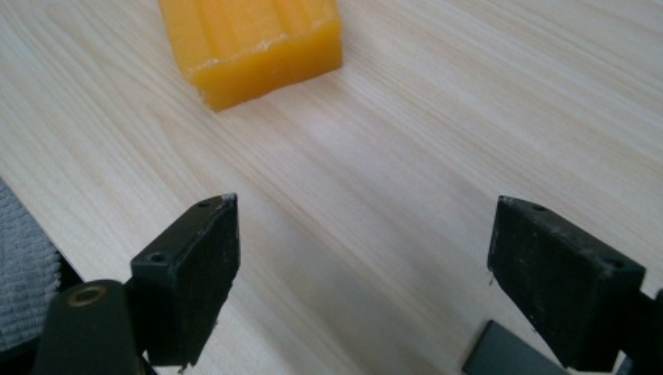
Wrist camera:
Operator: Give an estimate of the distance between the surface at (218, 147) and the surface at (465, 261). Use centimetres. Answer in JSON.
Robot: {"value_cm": 11.6}
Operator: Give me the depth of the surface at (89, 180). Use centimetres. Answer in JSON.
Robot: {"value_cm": 15.3}
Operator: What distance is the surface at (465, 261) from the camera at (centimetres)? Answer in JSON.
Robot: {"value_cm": 13.3}
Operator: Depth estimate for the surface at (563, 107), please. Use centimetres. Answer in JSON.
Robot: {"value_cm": 15.2}
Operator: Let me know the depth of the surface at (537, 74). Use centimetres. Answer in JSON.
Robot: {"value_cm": 15.8}
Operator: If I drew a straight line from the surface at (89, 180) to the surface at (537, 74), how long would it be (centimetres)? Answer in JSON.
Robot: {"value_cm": 21.2}
